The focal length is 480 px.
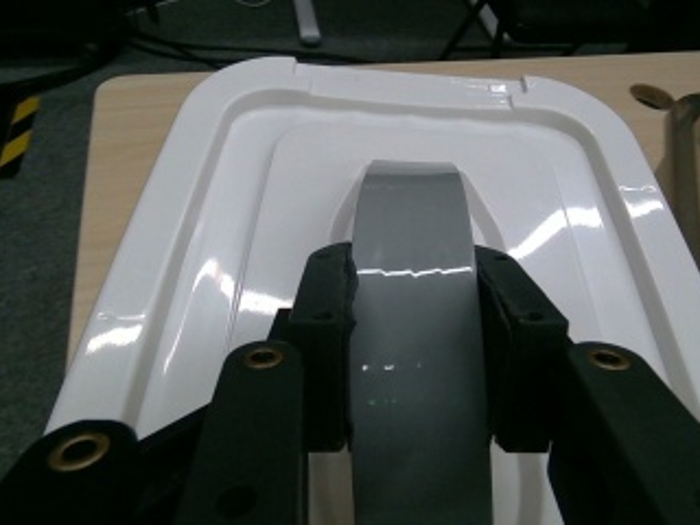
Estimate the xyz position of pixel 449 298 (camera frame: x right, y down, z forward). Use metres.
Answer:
(0.019, 0.007, 0.088)

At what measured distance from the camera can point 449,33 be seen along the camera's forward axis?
6.147 ft

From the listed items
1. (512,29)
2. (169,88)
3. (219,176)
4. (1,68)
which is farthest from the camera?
(1,68)

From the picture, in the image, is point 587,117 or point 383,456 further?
point 587,117

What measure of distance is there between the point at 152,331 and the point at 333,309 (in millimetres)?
52

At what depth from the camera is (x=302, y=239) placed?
0.140 m

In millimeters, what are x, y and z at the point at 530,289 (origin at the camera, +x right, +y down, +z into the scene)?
(32, 5, 83)

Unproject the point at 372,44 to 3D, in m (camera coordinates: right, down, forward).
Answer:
(0.087, -0.811, 1.763)

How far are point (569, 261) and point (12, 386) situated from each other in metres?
1.000

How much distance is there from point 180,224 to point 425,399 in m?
0.083

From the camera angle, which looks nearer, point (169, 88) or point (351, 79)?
point (351, 79)

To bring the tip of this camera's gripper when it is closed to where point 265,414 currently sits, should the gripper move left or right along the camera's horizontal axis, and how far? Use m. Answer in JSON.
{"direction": "left", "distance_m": 0.025}

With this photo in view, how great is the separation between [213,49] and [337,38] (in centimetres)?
45.4

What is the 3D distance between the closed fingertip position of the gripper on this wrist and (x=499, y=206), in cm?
5.8

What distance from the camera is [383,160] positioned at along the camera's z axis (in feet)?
0.525

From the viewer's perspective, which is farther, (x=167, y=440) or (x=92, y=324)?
(x=92, y=324)

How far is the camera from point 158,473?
6.5cm

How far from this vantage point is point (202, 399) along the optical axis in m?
0.101

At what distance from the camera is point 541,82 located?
7.23 inches

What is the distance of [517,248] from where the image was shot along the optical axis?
13.8cm

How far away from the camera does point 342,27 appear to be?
5.997 ft

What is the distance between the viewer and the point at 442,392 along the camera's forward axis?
8.5cm

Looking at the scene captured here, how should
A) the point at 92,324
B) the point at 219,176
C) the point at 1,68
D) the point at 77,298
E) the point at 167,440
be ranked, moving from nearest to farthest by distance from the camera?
the point at 167,440 < the point at 92,324 < the point at 219,176 < the point at 77,298 < the point at 1,68

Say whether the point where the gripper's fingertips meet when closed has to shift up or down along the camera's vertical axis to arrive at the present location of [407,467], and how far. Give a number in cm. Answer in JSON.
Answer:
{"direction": "down", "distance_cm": 2.8}

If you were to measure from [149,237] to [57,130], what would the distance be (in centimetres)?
137.8

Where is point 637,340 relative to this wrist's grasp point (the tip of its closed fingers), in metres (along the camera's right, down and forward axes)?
(0.061, 0.013, 0.008)

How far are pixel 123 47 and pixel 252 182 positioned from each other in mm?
1761
